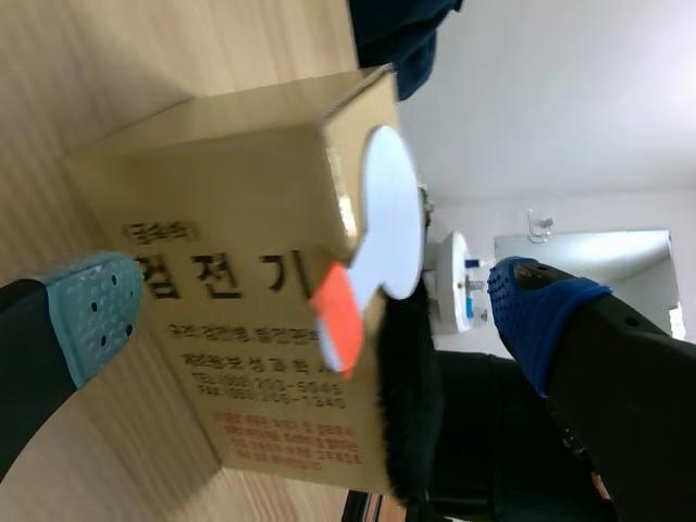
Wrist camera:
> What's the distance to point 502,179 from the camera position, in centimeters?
228.2 cm
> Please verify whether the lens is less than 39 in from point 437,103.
No
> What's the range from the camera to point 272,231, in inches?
5.5 in
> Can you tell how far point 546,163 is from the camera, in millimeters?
2081 mm
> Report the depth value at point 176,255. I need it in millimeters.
158 mm
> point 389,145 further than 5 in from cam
Yes
